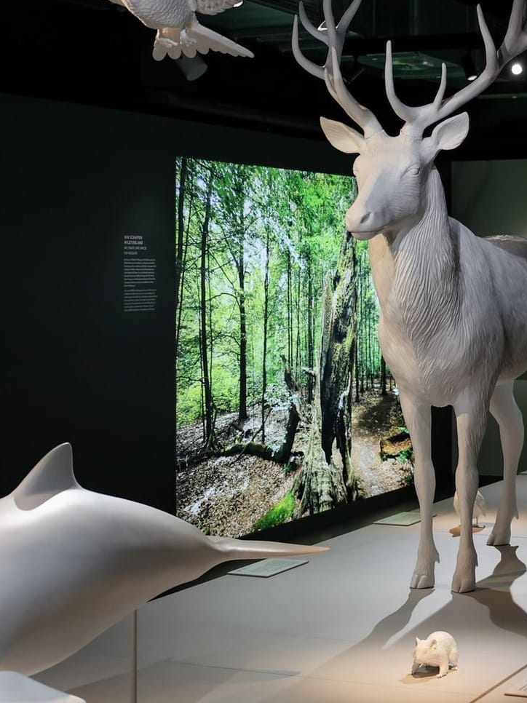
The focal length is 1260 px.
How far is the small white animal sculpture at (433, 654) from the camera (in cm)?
332.6
